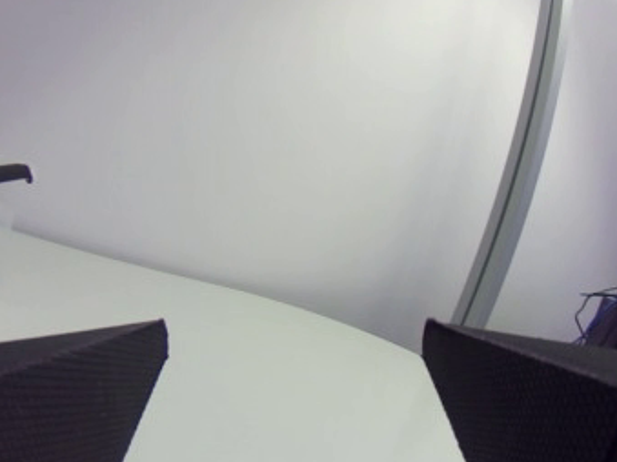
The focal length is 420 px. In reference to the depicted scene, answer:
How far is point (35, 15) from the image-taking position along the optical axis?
59.6 cm

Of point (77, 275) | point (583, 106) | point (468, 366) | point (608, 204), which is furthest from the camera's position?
point (608, 204)

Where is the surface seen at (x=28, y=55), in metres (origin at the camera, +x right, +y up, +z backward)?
(-0.540, 0.338, -0.613)

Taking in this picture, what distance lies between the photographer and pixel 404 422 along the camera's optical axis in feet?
1.560

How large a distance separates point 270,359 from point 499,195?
495mm

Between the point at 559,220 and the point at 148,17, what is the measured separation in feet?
3.775

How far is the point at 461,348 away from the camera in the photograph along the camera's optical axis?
0.085m

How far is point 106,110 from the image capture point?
68.5 centimetres

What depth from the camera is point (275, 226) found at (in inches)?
32.42

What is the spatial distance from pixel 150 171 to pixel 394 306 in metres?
0.610

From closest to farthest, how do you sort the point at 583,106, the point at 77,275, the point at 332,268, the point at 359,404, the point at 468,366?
the point at 468,366 < the point at 359,404 < the point at 77,275 < the point at 332,268 < the point at 583,106

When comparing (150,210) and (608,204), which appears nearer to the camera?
(150,210)

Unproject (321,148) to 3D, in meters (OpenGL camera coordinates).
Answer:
(0.026, 0.165, -0.814)

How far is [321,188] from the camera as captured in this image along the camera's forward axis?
2.727ft

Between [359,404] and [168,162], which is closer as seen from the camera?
[359,404]

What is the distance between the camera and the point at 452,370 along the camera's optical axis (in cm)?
8.9

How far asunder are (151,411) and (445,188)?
77.3 centimetres

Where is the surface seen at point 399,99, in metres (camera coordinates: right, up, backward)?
(0.194, 0.279, -0.834)

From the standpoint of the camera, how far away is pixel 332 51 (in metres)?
0.775

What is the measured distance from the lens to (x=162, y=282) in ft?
2.300

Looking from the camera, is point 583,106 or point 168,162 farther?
point 583,106

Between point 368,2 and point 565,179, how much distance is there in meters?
0.729

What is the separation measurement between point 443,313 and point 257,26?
0.788 meters
